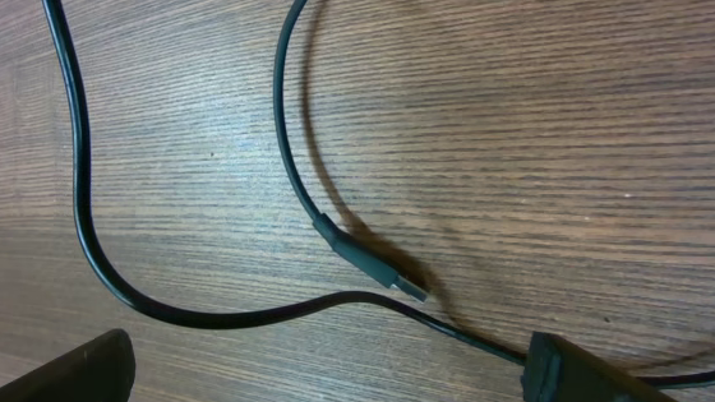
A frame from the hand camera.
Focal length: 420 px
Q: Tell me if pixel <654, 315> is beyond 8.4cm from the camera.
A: Yes
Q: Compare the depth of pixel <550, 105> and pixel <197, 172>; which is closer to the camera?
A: pixel <550, 105>
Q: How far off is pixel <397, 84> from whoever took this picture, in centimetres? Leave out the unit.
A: 15.7
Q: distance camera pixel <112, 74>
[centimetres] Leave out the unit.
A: 21.2
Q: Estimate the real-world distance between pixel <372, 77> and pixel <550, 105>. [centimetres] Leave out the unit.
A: 6.4
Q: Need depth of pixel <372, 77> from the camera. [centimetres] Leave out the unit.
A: 16.1
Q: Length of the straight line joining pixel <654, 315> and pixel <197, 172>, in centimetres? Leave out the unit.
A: 18.4
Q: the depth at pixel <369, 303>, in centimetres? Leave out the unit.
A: 16.3
